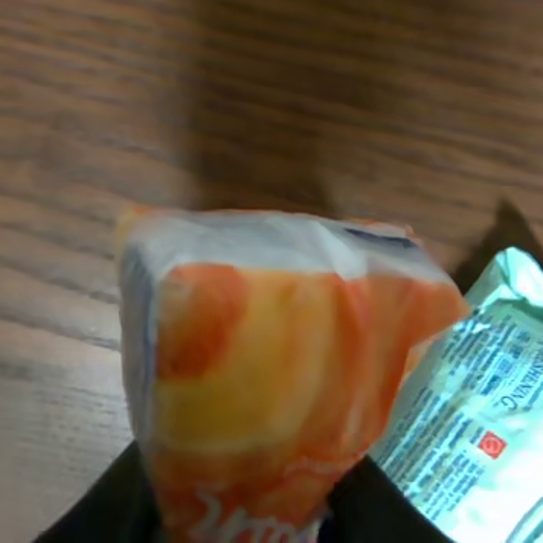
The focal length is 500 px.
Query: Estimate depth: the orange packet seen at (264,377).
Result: Approximately 64 millimetres
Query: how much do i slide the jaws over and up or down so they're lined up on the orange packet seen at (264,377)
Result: 5 millimetres right, 32 millimetres up
